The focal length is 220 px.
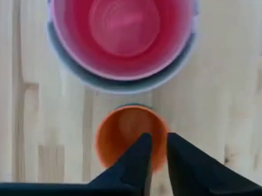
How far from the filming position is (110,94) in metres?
0.361

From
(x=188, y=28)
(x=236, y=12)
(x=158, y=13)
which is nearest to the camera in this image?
(x=188, y=28)

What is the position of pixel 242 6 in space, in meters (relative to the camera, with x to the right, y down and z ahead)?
(0.178, -0.146, 0.352)

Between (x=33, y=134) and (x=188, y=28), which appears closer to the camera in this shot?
(x=188, y=28)

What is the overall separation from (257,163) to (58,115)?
0.339m

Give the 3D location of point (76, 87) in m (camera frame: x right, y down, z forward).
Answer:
(-0.087, -0.017, 0.361)

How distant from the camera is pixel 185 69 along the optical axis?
1.173ft

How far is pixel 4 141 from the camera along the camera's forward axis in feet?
1.205

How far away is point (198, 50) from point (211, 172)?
318mm

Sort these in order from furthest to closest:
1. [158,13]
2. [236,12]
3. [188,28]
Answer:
[236,12] > [158,13] > [188,28]

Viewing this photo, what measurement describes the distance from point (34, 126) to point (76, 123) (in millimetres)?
68

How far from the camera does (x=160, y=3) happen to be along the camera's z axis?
0.949 ft

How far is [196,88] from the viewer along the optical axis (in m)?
0.358

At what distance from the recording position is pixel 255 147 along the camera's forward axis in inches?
14.24

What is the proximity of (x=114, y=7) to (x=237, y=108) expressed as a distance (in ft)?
0.807

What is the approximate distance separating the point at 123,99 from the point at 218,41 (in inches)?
7.01

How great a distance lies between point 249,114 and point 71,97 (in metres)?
0.291

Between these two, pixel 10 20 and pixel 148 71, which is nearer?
pixel 148 71

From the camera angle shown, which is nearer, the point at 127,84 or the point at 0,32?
the point at 127,84

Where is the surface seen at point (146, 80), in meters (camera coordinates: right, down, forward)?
(0.018, -0.021, 0.266)

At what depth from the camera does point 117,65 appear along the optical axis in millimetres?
268

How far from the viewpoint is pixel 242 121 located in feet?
1.181

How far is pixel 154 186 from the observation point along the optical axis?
1.201 ft
